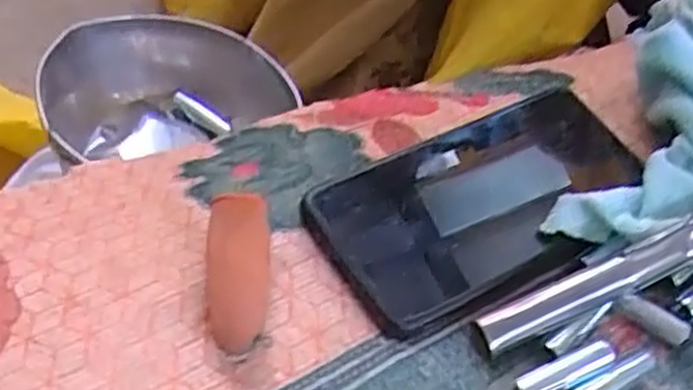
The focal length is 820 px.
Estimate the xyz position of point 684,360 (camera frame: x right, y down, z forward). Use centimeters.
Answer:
(14.2, 7.0, 34.7)

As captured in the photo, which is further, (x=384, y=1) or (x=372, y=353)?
(x=384, y=1)

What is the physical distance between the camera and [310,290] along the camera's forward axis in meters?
0.328

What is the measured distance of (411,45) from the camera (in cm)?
84.5

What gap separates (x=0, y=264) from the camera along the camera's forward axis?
31.5 cm

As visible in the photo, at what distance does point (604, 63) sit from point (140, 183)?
26.5cm

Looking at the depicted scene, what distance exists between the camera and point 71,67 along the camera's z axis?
468 mm

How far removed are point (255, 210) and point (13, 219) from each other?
10.3 centimetres

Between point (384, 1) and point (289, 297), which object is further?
point (384, 1)

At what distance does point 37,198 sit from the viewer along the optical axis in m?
0.357

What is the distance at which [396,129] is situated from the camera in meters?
0.408

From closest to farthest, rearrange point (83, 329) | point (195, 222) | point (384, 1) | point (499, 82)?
point (83, 329) < point (195, 222) < point (499, 82) < point (384, 1)

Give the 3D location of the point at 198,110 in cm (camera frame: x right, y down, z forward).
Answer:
(-8.8, -5.1, 48.4)

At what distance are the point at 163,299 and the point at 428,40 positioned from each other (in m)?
0.585

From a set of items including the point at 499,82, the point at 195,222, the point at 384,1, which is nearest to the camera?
the point at 195,222

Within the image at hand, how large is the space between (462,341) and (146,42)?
24.9 cm

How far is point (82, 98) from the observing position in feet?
1.573

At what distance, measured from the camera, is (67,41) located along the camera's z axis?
45.4 cm

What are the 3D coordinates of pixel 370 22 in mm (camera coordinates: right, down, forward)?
(24, -177, 835)

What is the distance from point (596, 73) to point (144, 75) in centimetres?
25.4

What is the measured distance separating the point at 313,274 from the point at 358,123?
0.370 ft

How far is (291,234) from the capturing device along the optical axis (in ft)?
1.117

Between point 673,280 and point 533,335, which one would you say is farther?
point 673,280
